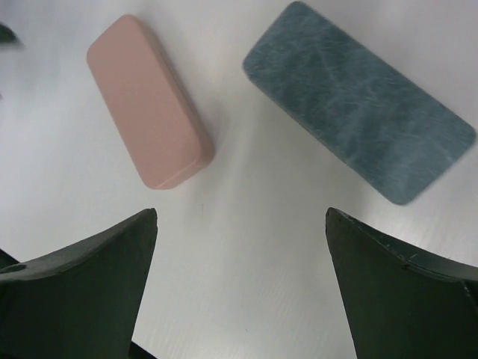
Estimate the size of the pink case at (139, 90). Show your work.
True span ≈ 16.5 cm
Endpoints: (106, 29), (186, 179)
Span in pixels = sqrt((186 - 106)^2 + (179 - 29)^2) = 170 px
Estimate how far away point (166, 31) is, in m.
0.289
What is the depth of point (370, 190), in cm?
22.5
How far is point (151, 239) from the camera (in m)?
0.142
